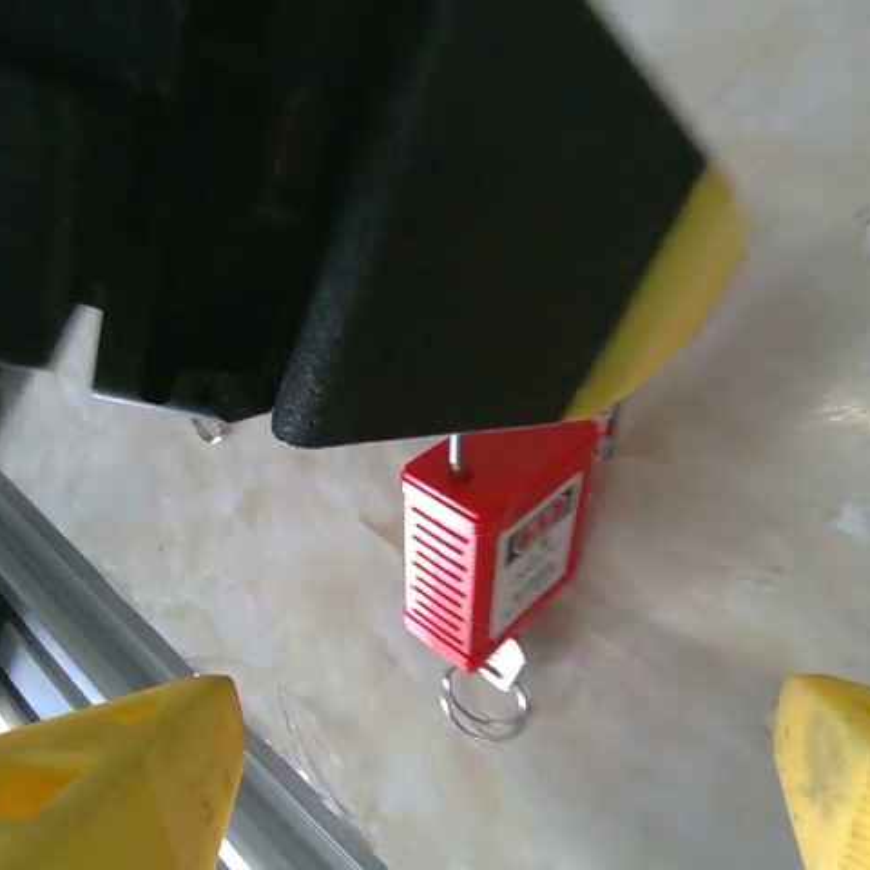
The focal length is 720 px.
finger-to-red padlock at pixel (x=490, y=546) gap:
4 cm
